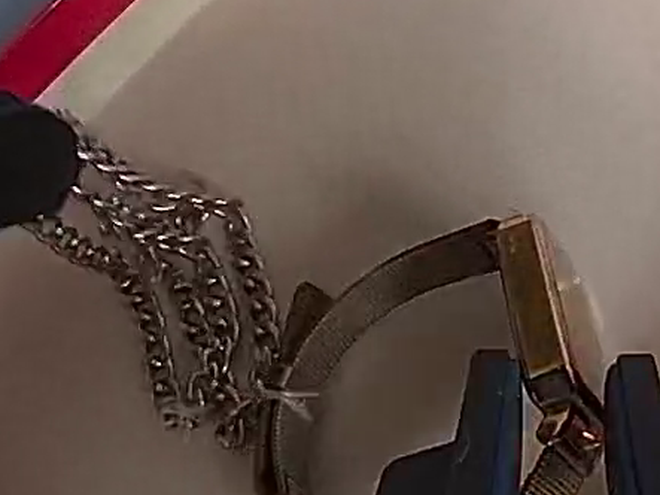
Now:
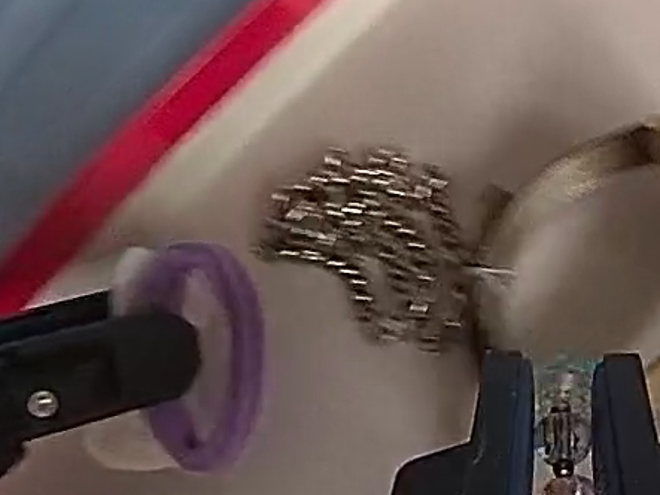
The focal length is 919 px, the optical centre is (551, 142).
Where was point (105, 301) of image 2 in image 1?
moved
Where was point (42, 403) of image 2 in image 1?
moved
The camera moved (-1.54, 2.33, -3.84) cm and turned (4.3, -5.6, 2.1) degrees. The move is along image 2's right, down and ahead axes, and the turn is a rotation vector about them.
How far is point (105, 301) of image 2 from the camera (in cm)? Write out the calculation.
Same point in image 1: it moved, so can't triangulate
Estimated depth: about 17.7 cm
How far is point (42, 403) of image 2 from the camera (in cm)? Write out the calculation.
Same point in image 1: it moved, so can't triangulate
Estimated depth: about 14.3 cm
